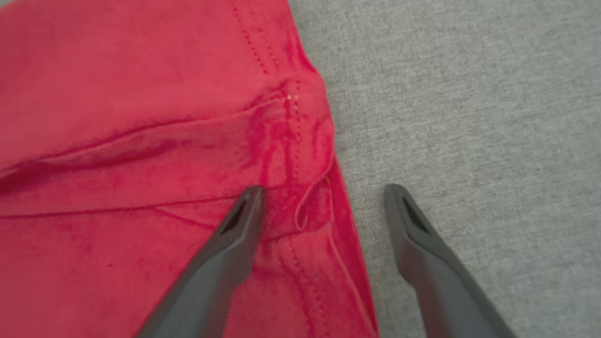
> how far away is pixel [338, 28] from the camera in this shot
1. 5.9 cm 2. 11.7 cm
2
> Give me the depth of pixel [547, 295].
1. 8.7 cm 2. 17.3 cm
1
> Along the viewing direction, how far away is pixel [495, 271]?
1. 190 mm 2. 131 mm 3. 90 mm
3
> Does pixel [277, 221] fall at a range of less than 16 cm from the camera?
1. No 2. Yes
2
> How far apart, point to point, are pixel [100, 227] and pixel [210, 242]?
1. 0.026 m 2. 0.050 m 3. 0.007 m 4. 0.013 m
2
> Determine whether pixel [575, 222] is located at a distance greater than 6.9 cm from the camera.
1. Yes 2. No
1
